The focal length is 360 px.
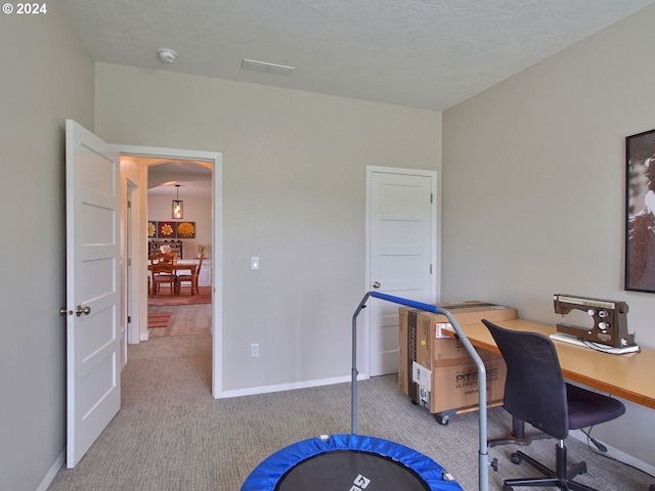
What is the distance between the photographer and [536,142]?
2.82m

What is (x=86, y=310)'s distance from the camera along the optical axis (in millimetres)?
2273

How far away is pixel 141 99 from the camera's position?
116 inches

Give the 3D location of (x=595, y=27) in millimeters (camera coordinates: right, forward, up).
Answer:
(1712, 2324, 1398)

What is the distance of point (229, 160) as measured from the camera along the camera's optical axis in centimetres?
317

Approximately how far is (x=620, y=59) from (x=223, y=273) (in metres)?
3.20

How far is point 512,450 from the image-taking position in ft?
7.90

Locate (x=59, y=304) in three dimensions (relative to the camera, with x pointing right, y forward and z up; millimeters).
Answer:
(-1634, 2219, -359)

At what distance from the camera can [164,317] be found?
6336mm

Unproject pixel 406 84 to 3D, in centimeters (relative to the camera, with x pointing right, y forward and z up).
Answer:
(70, 319, 141)

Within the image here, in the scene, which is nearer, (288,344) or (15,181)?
(15,181)

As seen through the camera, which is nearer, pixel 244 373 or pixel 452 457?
pixel 452 457

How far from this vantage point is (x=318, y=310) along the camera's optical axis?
3.45m

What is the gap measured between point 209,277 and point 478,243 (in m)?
8.66

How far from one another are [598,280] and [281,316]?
96.0 inches

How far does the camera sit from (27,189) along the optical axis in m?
1.84

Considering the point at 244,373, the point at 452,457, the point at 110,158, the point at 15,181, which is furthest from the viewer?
the point at 244,373

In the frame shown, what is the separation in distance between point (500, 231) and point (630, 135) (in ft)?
3.74

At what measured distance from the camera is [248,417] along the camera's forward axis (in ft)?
9.24

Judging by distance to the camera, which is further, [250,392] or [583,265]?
[250,392]

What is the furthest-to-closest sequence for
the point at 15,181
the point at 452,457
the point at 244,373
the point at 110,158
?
the point at 244,373 > the point at 110,158 > the point at 452,457 > the point at 15,181

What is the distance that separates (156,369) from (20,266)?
2.41 metres

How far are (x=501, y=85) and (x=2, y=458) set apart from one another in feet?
13.2
